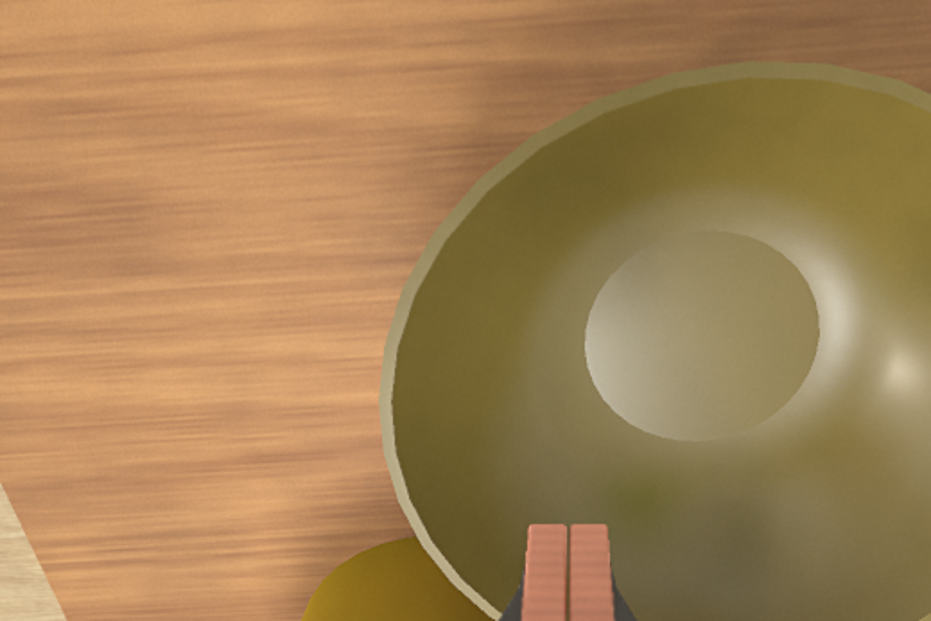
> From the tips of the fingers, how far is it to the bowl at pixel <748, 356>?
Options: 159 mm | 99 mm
99 mm
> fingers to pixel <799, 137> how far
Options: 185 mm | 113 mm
113 mm
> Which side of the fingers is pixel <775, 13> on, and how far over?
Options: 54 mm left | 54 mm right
54 mm right
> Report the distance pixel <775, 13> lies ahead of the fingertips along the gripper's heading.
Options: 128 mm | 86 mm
86 mm
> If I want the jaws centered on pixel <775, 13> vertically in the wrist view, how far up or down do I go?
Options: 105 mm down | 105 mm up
105 mm up
